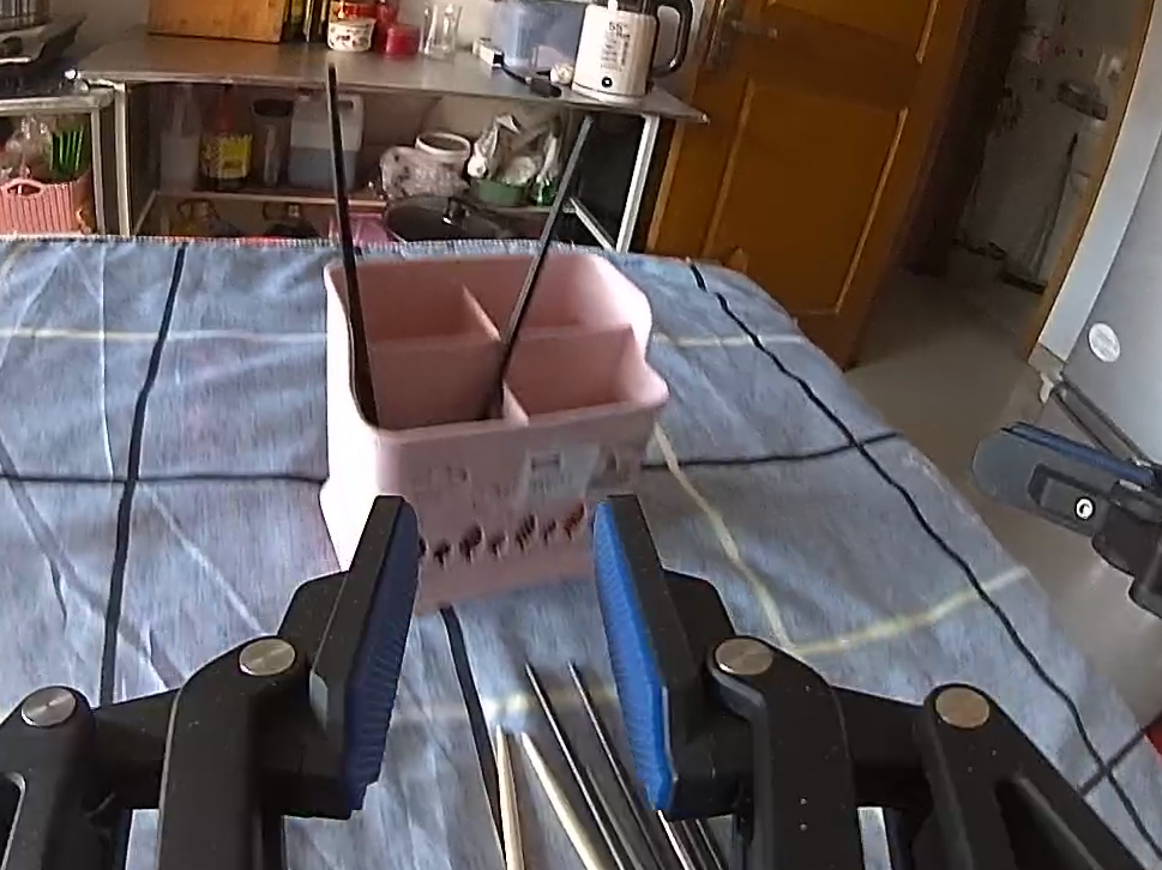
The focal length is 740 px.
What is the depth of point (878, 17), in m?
1.497
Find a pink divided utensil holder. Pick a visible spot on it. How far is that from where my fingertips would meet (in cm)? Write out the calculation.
Where the fingertips would meet: at (511, 518), depth ≈ 13.1 cm
Pink divided utensil holder: at (498, 433), depth ≈ 30.3 cm
Forward = object depth - fingertip depth = 30.3 - 13.1 = 17.2 cm
Right of the fingertips ≈ -0.6 cm
Down from the fingertips ≈ 0.9 cm
Straight-line distance = √(forward² + right² + down²) = √(17.2² + (-0.6)² + 0.9²) = 17.2 cm
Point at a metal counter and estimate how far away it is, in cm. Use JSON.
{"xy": [399, 79], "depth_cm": 128.6}
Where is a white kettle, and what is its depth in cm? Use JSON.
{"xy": [624, 40], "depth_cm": 129.4}
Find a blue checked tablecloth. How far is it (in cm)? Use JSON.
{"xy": [40, 507], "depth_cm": 33.2}
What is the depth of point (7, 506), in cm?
32.6
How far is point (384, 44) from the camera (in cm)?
151.5
